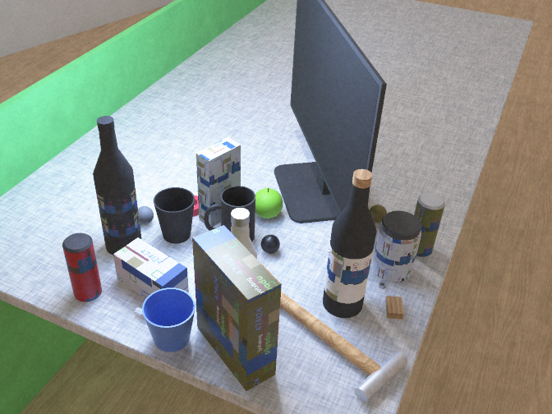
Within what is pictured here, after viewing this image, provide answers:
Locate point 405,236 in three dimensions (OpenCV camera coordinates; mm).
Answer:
(240, 56, 1151)

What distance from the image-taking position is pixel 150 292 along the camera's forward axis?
1136mm

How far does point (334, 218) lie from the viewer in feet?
4.483

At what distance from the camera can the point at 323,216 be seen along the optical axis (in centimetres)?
136.5

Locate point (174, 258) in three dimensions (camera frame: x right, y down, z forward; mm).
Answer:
(-209, 106, 1254)

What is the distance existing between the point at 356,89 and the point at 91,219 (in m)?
0.647

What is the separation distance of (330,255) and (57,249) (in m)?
0.578

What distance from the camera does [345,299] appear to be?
3.666 ft

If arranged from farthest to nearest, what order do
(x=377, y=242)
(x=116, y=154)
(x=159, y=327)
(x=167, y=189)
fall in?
(x=167, y=189) → (x=377, y=242) → (x=116, y=154) → (x=159, y=327)

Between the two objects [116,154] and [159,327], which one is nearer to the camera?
[159,327]

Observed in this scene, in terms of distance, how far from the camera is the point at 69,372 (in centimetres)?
181.7

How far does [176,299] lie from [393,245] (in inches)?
16.42

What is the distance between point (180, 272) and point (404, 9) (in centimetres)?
168.8

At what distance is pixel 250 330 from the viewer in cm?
92.2

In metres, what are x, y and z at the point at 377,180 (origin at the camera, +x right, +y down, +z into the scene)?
(0.245, -0.065, 1.499)

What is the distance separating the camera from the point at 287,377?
1.039 metres

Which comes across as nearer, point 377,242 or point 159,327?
point 159,327

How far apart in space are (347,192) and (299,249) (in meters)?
0.171

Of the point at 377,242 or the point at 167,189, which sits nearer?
the point at 377,242

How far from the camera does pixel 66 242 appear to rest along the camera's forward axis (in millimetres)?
1080

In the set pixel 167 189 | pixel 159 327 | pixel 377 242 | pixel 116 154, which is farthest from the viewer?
pixel 167 189

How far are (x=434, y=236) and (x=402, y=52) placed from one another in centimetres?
101.0

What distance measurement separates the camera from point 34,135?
143.3 cm
